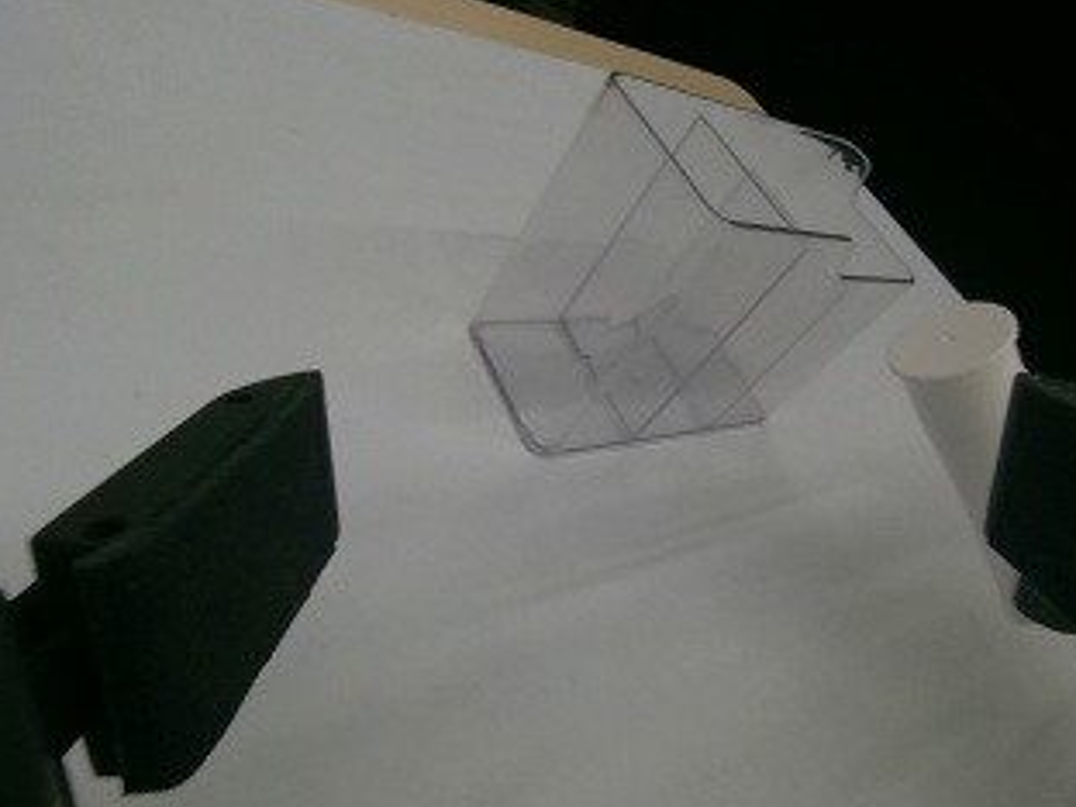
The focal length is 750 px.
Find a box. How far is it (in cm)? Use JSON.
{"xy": [677, 312], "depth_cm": 21.1}
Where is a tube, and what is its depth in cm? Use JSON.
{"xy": [963, 384], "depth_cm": 16.1}
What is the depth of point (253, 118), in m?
0.277
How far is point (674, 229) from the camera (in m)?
0.200
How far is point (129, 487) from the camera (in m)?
0.067
